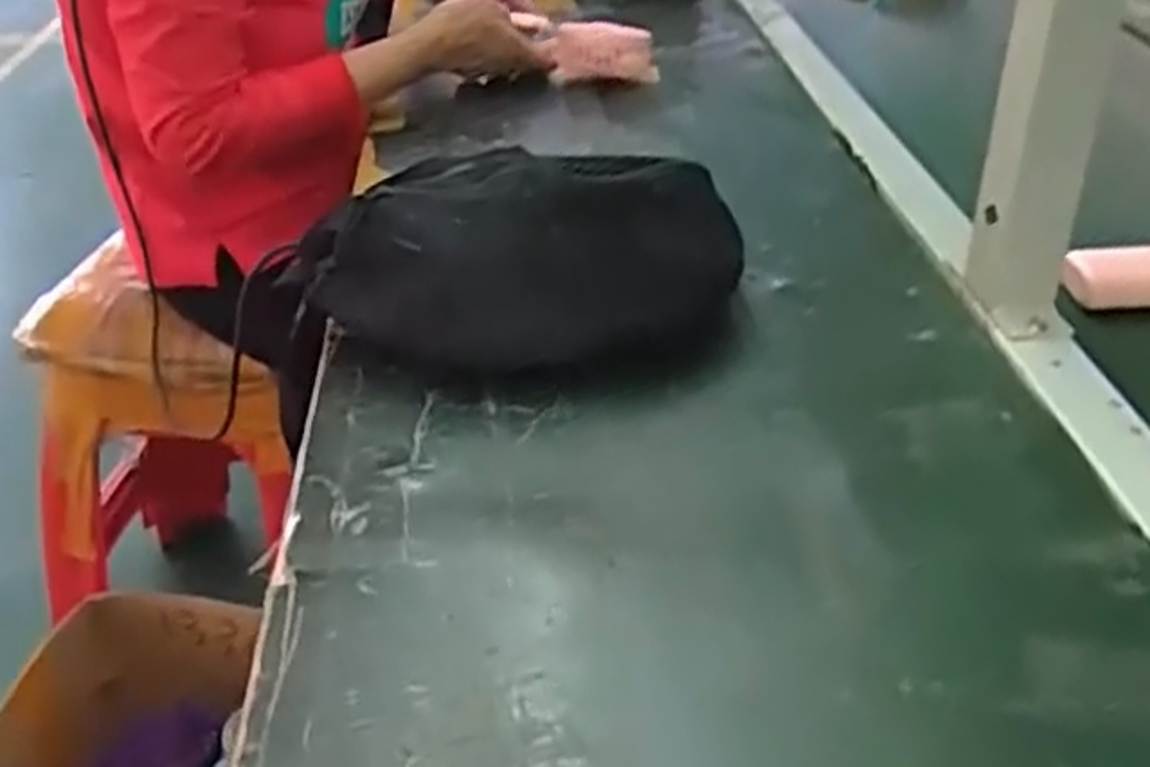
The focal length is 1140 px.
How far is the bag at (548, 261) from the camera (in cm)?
66.3
